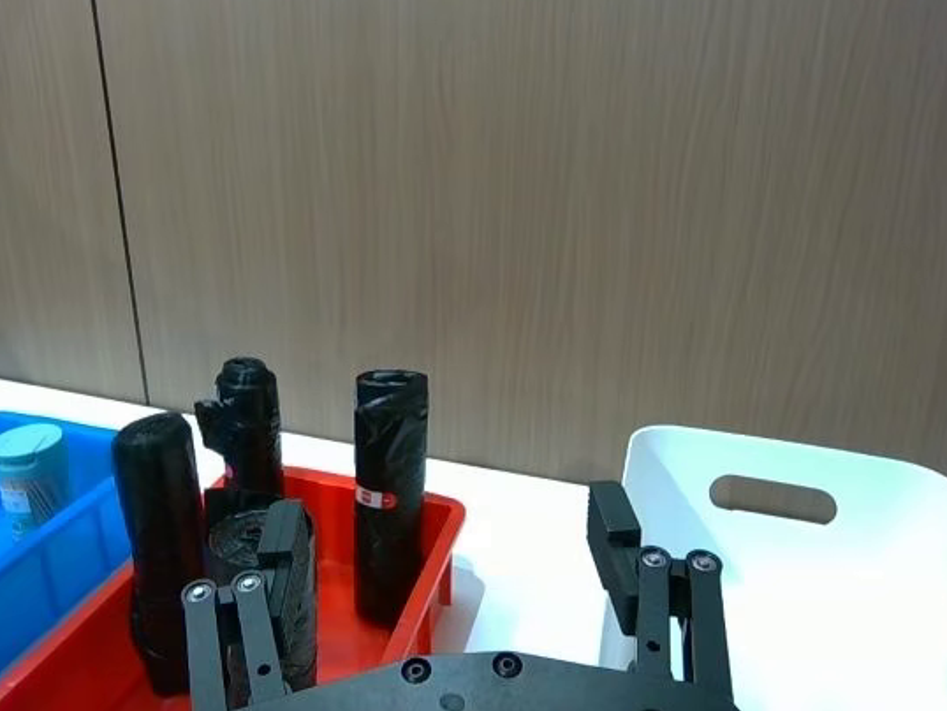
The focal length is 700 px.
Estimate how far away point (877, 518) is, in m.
0.44
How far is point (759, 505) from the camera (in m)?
0.57
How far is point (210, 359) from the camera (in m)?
0.70
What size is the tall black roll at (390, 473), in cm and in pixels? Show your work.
True size: about 16.5 cm
Endpoints: (390, 370), (390, 623)
Apparent size = 623 - 370 = 253 px
